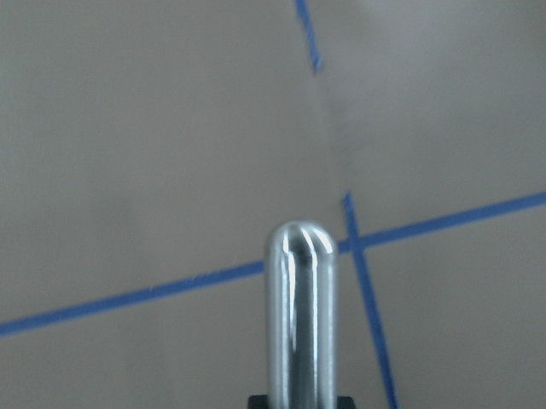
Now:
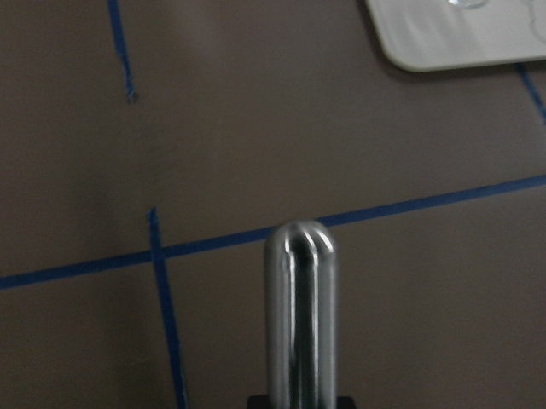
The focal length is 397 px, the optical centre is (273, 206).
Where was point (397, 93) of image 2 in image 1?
out of view
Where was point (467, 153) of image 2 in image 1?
out of view
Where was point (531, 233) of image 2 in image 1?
out of view
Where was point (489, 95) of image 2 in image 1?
out of view
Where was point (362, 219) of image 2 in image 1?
out of view
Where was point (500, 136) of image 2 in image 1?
out of view
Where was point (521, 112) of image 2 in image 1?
out of view
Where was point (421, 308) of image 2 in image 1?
out of view
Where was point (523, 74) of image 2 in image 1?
out of view
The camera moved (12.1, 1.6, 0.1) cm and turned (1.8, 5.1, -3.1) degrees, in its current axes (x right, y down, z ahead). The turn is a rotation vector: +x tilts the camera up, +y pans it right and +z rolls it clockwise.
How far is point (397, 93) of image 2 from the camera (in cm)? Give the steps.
Match in image 1: out of view, so can't triangulate
Estimated depth ≈ 38.4 cm
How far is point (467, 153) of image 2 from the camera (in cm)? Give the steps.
Match in image 1: out of view, so can't triangulate
Estimated depth ≈ 37.5 cm
